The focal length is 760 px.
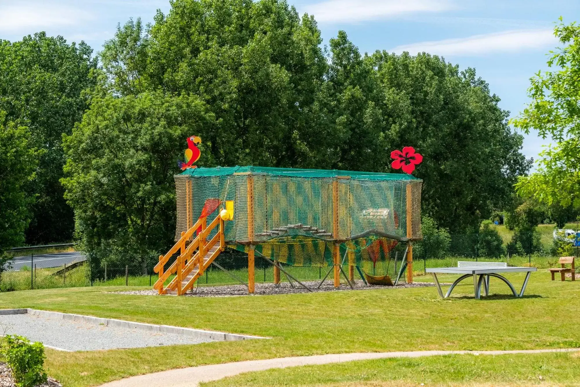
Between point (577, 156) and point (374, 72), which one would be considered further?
point (374, 72)

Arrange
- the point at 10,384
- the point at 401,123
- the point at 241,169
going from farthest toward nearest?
the point at 401,123 > the point at 241,169 > the point at 10,384

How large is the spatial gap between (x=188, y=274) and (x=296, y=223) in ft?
13.9

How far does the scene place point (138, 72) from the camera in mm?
47281

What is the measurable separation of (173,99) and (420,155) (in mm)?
15240

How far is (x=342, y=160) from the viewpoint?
52.6 m

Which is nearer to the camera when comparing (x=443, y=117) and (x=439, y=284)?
(x=439, y=284)

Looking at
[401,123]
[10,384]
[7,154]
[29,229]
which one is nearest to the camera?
[10,384]

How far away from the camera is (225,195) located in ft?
87.5

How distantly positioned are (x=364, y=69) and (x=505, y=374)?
4502 cm

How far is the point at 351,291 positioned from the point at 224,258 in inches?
458

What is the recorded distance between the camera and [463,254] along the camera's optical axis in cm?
4509

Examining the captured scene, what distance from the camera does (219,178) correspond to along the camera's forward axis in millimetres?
26969

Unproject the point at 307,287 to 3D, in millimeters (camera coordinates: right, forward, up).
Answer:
(684, 29328, -3592)

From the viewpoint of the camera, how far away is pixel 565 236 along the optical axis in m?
41.9

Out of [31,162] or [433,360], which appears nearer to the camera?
[433,360]

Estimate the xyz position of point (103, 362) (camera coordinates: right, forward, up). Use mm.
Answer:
(-2988, 12227, -2694)

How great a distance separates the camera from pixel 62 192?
6675 centimetres

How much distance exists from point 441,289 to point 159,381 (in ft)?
47.3

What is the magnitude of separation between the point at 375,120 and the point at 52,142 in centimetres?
2767

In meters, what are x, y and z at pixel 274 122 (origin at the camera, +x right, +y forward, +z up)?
(-0.91, 44.91, 4.15)

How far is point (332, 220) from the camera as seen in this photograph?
2777 cm

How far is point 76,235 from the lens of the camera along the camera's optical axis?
43.9m
